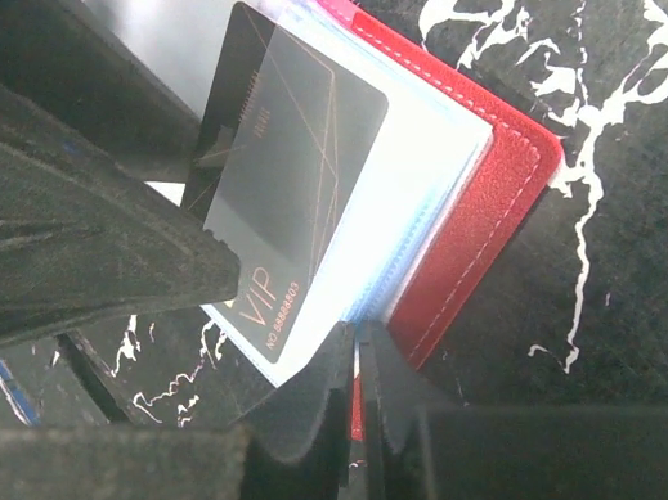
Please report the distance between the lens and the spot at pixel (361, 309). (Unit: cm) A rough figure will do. About 14 centimetres.
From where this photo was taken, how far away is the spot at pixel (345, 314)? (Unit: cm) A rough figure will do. Estimated at 15 centimetres.
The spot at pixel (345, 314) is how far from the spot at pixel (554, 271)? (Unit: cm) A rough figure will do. Around 5 centimetres.
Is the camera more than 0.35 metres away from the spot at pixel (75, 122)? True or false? false
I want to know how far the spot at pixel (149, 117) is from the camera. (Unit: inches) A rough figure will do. I'd estimate 6 inches.
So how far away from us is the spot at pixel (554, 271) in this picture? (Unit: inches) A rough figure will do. That's 5 inches.
